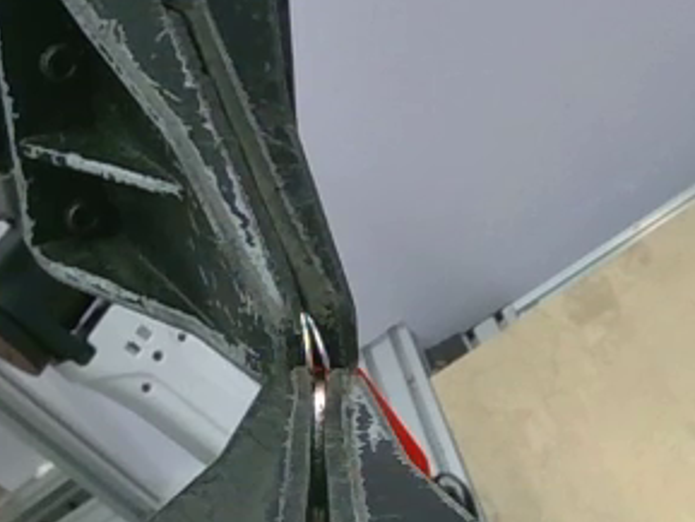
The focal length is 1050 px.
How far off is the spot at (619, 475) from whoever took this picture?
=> about 726 millimeters
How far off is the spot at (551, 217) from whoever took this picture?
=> about 919 millimeters
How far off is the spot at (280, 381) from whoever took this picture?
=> about 136 millimeters
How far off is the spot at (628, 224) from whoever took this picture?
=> about 936 millimeters
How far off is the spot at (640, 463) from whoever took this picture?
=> about 721 millimeters
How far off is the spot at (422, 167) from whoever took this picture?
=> about 870 millimeters
